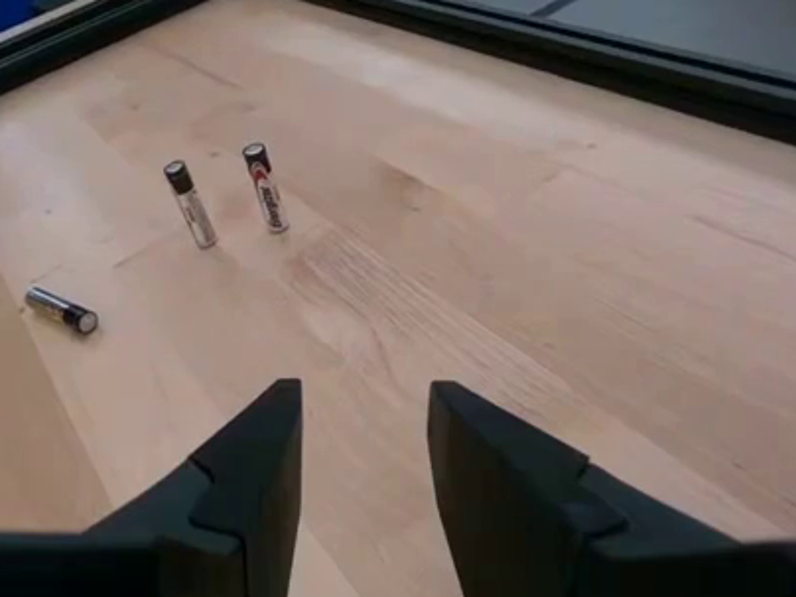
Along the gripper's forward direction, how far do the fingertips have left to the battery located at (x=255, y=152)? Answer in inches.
7.1 inches
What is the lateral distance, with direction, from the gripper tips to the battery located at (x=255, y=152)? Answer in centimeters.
left: 3.4 centimeters
